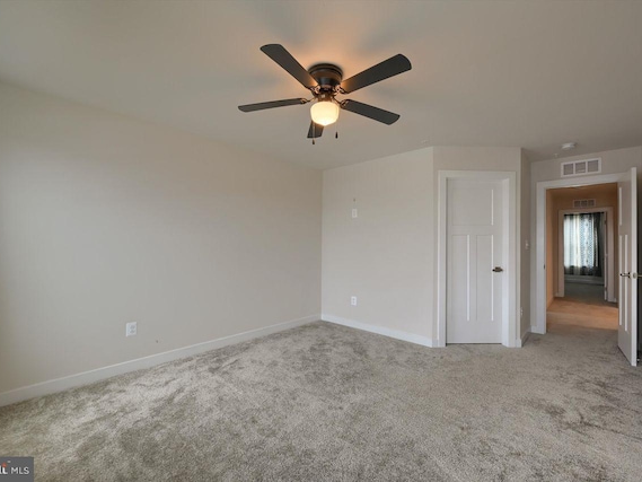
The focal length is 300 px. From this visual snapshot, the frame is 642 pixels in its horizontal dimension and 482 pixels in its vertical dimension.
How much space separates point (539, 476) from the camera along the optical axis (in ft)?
5.21

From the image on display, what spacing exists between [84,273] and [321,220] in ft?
10.1

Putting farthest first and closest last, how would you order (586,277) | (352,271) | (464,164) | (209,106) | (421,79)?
(586,277) > (352,271) > (464,164) > (209,106) > (421,79)

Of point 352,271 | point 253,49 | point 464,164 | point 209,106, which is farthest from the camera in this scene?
point 352,271

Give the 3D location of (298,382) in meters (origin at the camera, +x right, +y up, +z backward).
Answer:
(-0.20, -1.24, -2.61)

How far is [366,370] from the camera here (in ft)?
9.38

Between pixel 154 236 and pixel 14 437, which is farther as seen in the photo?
pixel 154 236

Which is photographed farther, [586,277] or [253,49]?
[586,277]

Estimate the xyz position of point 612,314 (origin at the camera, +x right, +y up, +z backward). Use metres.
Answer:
(5.04, -1.27, -5.23)

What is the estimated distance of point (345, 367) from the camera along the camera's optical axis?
2.93 m

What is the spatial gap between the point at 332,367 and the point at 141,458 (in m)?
1.68

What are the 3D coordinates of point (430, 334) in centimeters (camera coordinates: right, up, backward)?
(130, -111, -355)

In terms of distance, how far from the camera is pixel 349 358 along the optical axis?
3157mm

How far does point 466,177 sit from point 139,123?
355 cm

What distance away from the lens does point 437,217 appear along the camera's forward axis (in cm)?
356

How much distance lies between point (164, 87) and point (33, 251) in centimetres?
162

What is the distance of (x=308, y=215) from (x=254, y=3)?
321 centimetres

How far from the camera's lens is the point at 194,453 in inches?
68.3

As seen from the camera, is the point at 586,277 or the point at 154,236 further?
the point at 586,277

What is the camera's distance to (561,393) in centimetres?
245

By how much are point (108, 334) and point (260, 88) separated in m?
2.48

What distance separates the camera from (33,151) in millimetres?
2272

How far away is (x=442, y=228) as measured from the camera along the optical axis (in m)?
3.55
